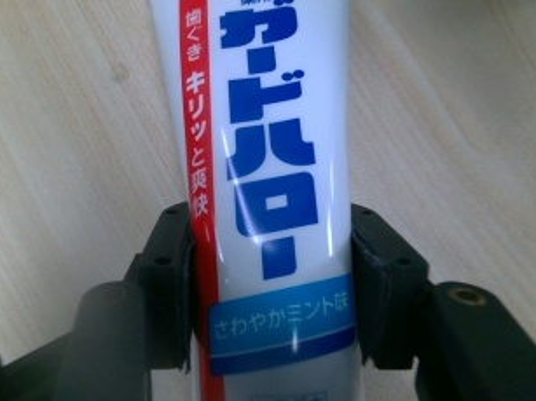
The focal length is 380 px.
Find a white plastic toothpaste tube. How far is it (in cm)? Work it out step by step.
Location: (254, 51)
Opposite edges: (190, 211), (347, 205)
Size in the image = sqrt((347 - 190)^2 + (211 - 205)^2) = 157 px
True size: about 3.5 cm
Distance from the camera = focal length * true size / size in the image = 380 * 3.5 / 157 = 8.5 cm
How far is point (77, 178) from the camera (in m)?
0.12
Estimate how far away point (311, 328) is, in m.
0.08
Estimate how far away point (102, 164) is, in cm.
11.7
